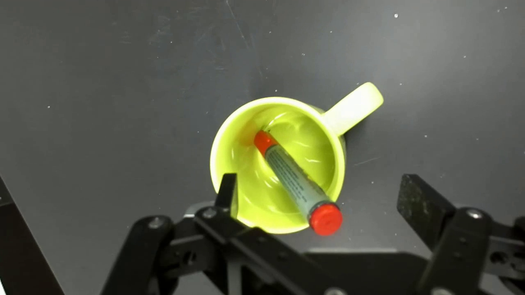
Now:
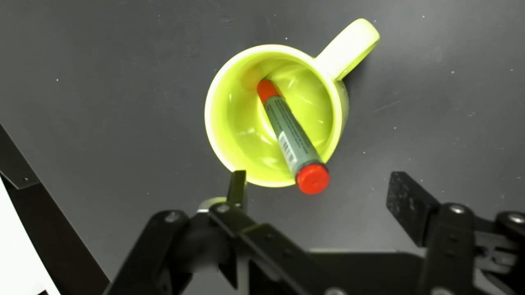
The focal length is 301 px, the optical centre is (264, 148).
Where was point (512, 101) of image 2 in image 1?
[482, 166]
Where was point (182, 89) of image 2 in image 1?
[173, 128]
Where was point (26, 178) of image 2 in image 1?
[0, 197]
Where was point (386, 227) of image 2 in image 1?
hidden
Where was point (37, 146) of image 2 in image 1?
[18, 171]
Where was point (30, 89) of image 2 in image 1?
[18, 115]
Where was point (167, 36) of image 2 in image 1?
[164, 77]
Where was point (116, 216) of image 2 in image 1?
[92, 249]
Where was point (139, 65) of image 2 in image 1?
[133, 102]
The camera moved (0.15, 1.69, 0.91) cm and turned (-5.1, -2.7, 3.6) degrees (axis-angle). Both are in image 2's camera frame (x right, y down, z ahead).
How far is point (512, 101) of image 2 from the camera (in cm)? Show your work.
Match in image 1: (482, 166)
Lens distortion: small
With the camera's turn undone = (482, 166) rotated by (5.1, 2.7, -3.6) degrees = (504, 125)
Disparity in y = 125 − 101 = 24 px
Pixels from centre = 125 − 148 = -23 px
Depth = (focal length × move down − pixels from centre × move ahead) ÷ disparity = (301 × 1.69 − (-23) × 0.91) ÷ 24 = (508.69 − (-20.93)) ÷ 24 = 529.62 ÷ 24 = 22.1 cm
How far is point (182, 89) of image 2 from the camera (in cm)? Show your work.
Match in image 1: (173, 128)
Lens distortion: small
With the camera's turn undone = (173, 128) rotated by (5.1, 2.7, -3.6) degrees = (186, 107)
Disparity in y = 107 − 89 = 18 px
Pixels from centre = 107 − 148 = -41 px
Depth = (focal length × move down − pixels from centre × move ahead) ÷ disparity = (301 × 1.69 − (-41) × 0.91) ÷ 18 = (508.69 − (-37.31)) ÷ 18 = 546 ÷ 18 = 30.3 cm
